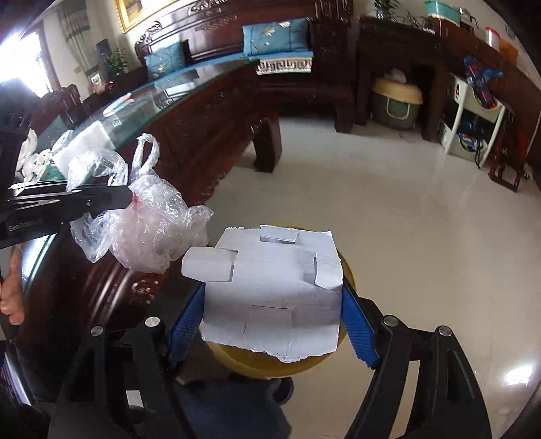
How much distance separates the camera from the spot at pixel column 294, row 325? Reply in plain English.
In camera coordinates, the spot at pixel column 294, row 325 has a depth of 9.7 centimeters.
Along the viewing direction, how far away is the spot at pixel column 288, row 138? Reply in plain English.
Measured from the camera, the spot at pixel column 288, row 138 is 108.6 centimeters away.
How far apart are the spot at pixel column 296, row 165 and the spot at pixel column 294, row 325 in real space, point to point? Reply in plain English.
Taking depth into account, the spot at pixel column 296, row 165 and the spot at pixel column 294, row 325 are 91.6 centimeters apart.
What depth does the camera see the spot at pixel column 418, row 168 at? Reply in plain English.
From the lens, the spot at pixel column 418, row 168 is about 83.9 centimeters away.
Would the spot at pixel column 135, row 159 be more than 30 centimeters from the camera in this shot? (Y/N)
N
Order the spot at pixel column 296, row 165 and the spot at pixel column 229, row 90 by distance to the camera: which is closest? Reply in plain English.
Looking at the spot at pixel column 296, row 165 and the spot at pixel column 229, row 90, the camera sits closer to the spot at pixel column 229, row 90.
